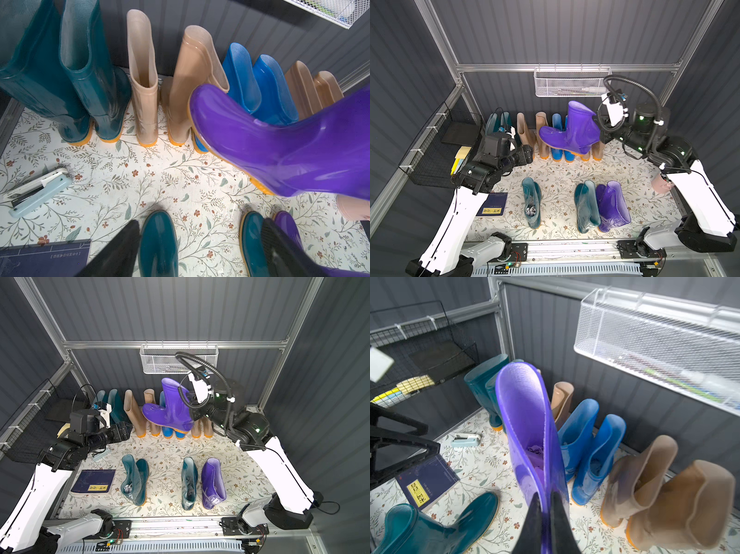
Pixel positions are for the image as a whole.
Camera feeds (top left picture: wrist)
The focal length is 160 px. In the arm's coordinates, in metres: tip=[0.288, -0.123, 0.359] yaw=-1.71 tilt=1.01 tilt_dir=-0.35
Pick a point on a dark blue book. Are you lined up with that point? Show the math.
Dark blue book: at (32, 258)
Going straight down, the gripper lands at: (158, 228)
Offset right in the picture ≈ -0.223 m
Offset up in the picture ≈ -0.046 m
Picture right, in the arm's axes = (cos(yaw), sin(yaw)) = (cos(-1.71), sin(-1.71)) = (-0.139, -0.990)
Picture up, in the arm's axes = (-sin(yaw), cos(yaw)) = (0.990, -0.139)
Move = offset right × picture right + offset up × picture up = -0.223 × (-0.139, -0.990) + (-0.046) × (0.990, -0.139) = (-0.015, 0.227) m
Goal = tip + move = (0.288, -0.123) + (-0.015, 0.227) = (0.273, 0.104) m
Distance to move = √((-0.015)² + 0.227²) = 0.227 m
Lined up (within 0.02 m)? 0.227 ≥ 0.02, so no
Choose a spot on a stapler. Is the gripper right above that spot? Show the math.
Stapler: at (37, 189)
Going straight down, the gripper lands at: (158, 228)
Offset right in the picture ≈ -0.252 m
Offset up in the picture ≈ 0.067 m
Picture right, in the arm's axes = (cos(yaw), sin(yaw)) = (cos(-1.71), sin(-1.71)) = (-0.139, -0.990)
Picture up, in the arm's axes = (-sin(yaw), cos(yaw)) = (0.990, -0.139)
Move = offset right × picture right + offset up × picture up = -0.252 × (-0.139, -0.990) + 0.067 × (0.990, -0.139) = (0.101, 0.240) m
Goal = tip + move = (0.288, -0.123) + (0.101, 0.240) = (0.389, 0.117) m
Distance to move = √(0.101² + 0.240²) = 0.260 m
Lined up (within 0.02 m)? 0.260 ≥ 0.02, so no
